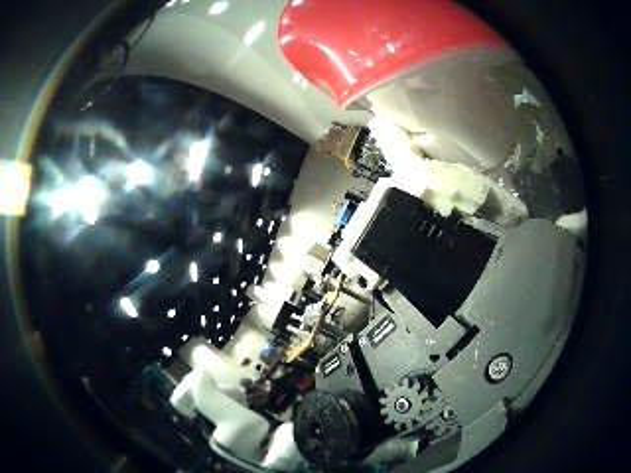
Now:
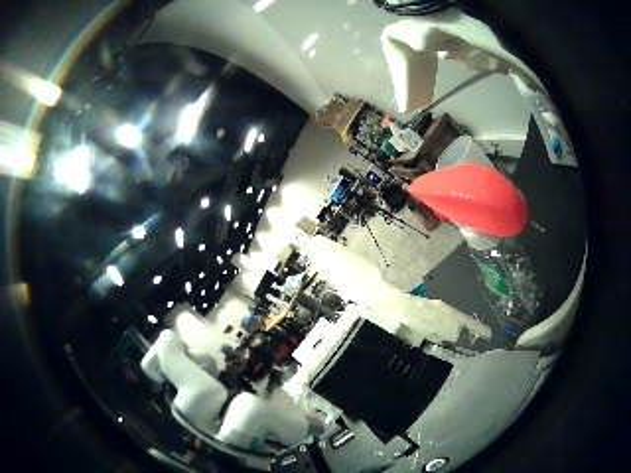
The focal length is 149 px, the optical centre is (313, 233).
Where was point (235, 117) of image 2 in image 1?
[240, 150]
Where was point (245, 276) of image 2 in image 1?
[260, 308]
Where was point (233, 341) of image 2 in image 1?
[252, 374]
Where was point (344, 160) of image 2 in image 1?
[348, 185]
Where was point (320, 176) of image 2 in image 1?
[327, 202]
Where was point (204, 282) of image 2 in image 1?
[219, 315]
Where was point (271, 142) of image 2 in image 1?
[276, 174]
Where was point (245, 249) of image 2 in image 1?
[259, 280]
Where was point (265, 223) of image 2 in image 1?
[277, 254]
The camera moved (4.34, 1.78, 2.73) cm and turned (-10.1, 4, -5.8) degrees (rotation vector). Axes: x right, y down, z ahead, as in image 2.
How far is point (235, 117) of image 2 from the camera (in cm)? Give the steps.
In image 1: (240, 150)
Lens distortion: too large to triangulate
Depth by eye ≈ 274.4 cm
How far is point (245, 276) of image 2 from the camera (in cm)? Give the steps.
In image 1: (260, 308)
Lens distortion: too large to triangulate
Depth by eye ≈ 746.4 cm
